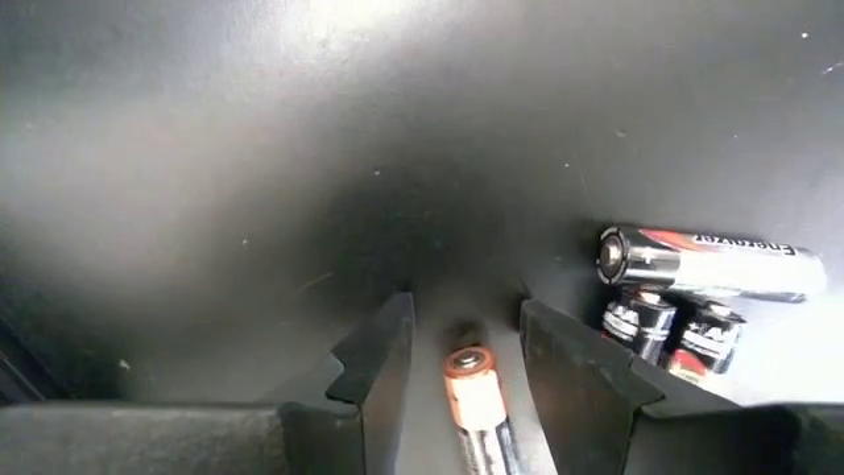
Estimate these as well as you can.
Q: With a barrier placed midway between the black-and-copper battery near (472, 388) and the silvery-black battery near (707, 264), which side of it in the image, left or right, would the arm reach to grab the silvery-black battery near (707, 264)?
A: right
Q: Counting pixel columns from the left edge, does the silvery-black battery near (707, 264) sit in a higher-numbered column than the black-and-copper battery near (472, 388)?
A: yes
